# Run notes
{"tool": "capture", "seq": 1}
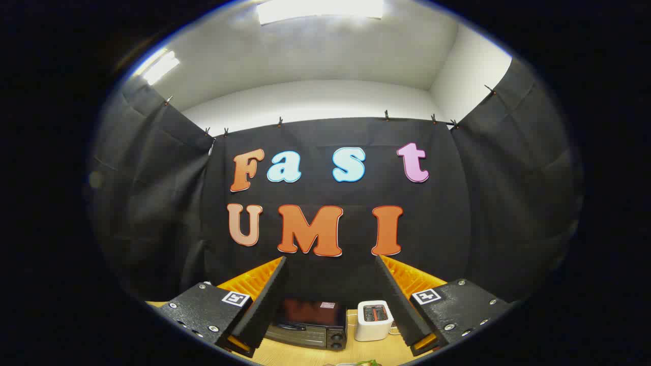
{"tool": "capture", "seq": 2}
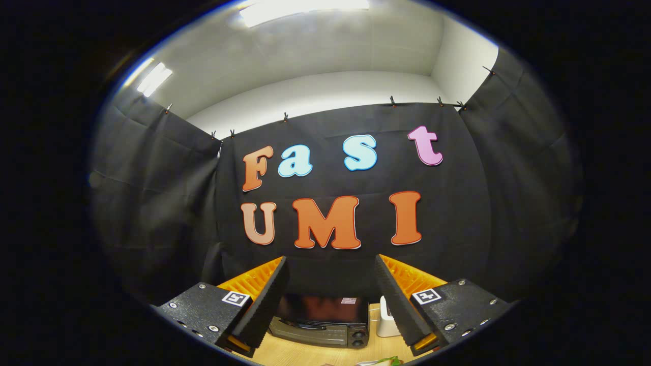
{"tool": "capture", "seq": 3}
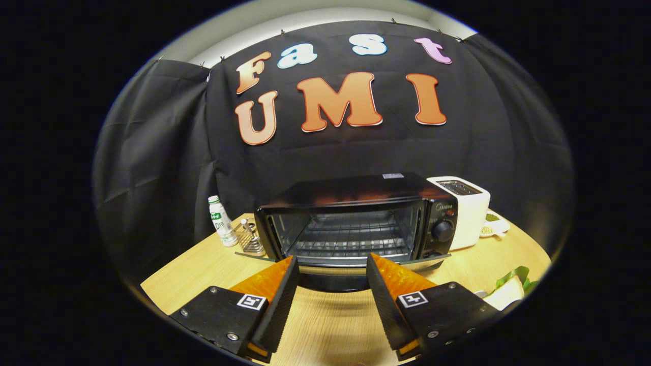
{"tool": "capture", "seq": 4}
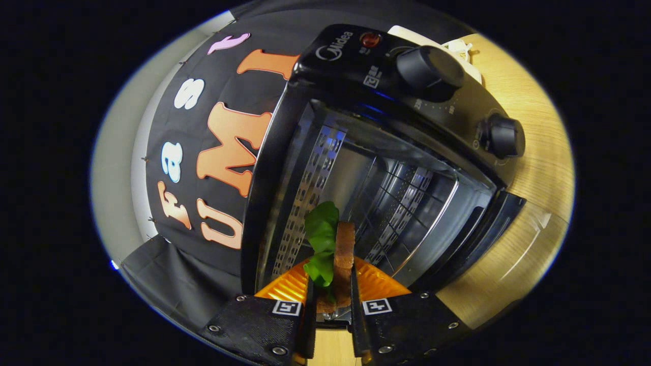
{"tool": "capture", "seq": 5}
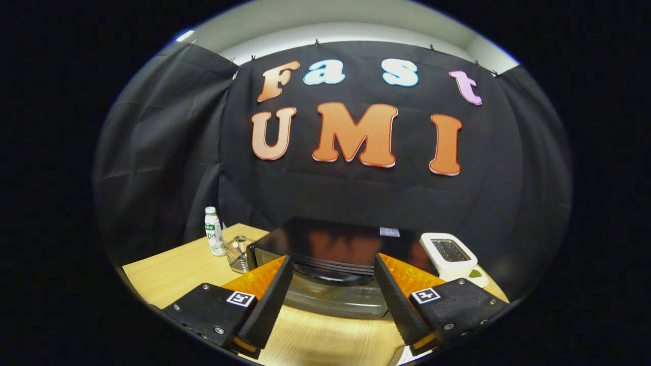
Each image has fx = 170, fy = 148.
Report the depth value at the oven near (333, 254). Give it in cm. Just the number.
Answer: 24.4
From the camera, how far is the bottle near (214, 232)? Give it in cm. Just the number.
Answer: 39.3
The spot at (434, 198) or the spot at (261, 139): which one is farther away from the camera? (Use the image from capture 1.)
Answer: spot at (261, 139)
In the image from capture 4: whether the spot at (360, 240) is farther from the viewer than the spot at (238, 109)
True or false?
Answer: False.
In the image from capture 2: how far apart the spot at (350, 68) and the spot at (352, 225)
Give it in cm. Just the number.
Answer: 249.0
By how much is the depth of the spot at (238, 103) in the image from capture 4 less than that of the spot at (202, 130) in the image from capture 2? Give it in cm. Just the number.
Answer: 56.6
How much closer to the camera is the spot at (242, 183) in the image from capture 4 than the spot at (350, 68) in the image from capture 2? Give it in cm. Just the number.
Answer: 125.1
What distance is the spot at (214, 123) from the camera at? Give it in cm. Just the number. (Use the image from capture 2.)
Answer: 207.9
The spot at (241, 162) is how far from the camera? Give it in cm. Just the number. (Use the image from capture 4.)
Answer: 54.3
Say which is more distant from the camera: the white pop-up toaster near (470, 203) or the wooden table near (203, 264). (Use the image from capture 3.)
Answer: wooden table
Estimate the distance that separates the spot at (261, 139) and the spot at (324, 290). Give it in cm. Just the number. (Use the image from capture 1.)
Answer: 117.6
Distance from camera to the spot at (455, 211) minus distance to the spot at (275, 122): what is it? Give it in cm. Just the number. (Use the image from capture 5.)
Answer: -19.0
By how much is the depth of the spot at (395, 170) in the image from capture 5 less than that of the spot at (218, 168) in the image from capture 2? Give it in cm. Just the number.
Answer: 52.1
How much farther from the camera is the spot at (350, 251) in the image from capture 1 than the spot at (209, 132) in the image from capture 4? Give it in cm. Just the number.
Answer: 25.6
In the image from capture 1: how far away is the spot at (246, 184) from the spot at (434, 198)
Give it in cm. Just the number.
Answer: 112.1
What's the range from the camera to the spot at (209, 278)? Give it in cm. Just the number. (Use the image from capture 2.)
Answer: 75.7
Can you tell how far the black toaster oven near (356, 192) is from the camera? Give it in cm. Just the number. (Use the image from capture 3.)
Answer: 26.2
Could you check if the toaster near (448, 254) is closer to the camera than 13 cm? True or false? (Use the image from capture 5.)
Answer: False.
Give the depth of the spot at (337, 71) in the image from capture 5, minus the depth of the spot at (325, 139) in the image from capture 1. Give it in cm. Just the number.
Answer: -36.9
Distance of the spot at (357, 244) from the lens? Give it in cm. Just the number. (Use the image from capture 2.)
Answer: 74.0
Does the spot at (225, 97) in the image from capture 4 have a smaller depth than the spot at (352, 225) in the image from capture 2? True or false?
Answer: True.
